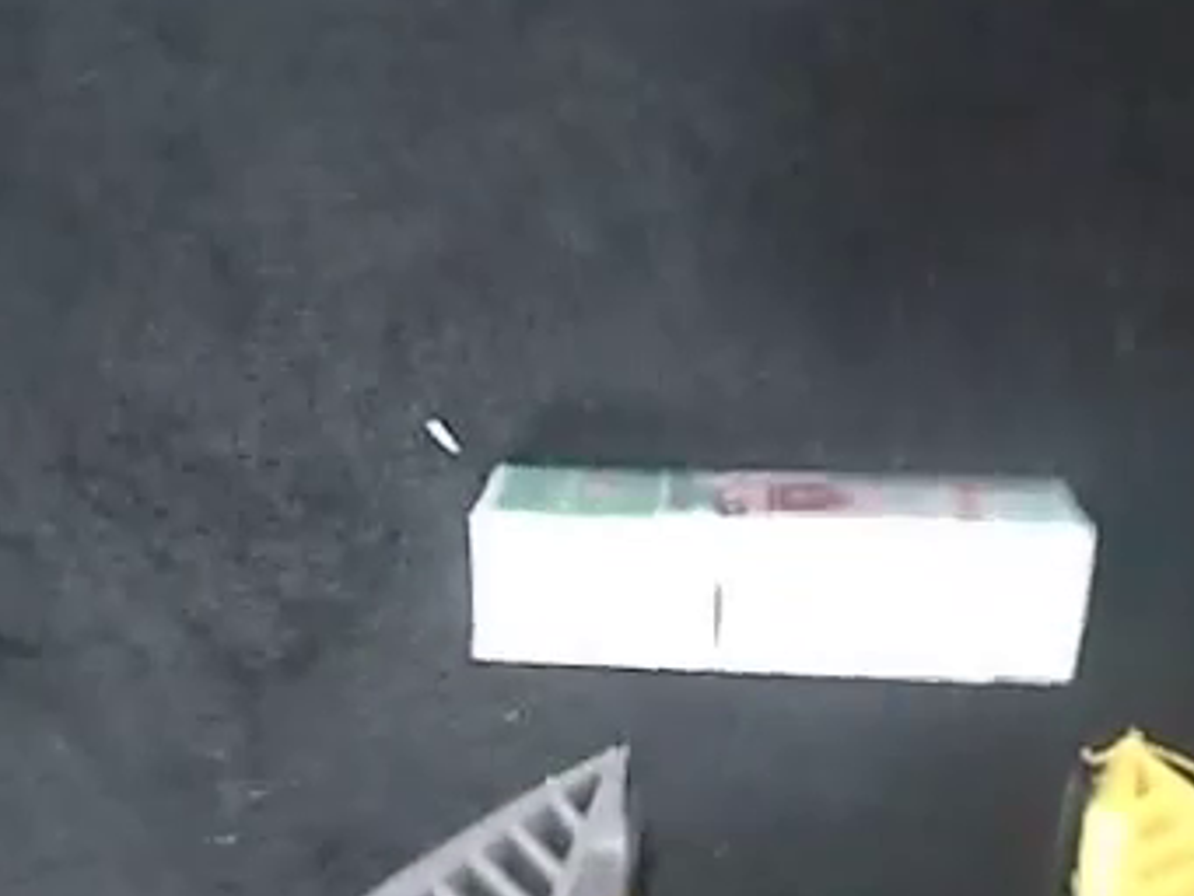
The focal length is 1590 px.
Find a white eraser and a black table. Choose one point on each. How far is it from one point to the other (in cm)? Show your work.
White eraser: pixel (779, 575), depth ≈ 22.6 cm
Black table: pixel (75, 96), depth ≈ 21.3 cm
Gap across the image ≈ 11.4 cm
Depth gap = 22.6 − 21.3 = 1.3 cm
Total distance = √(gap across the image² + depth gap²) = √(11.4² + 1.3²) = 11.5 cm
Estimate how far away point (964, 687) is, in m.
0.251
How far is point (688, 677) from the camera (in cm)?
24.9
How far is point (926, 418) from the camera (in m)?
0.231
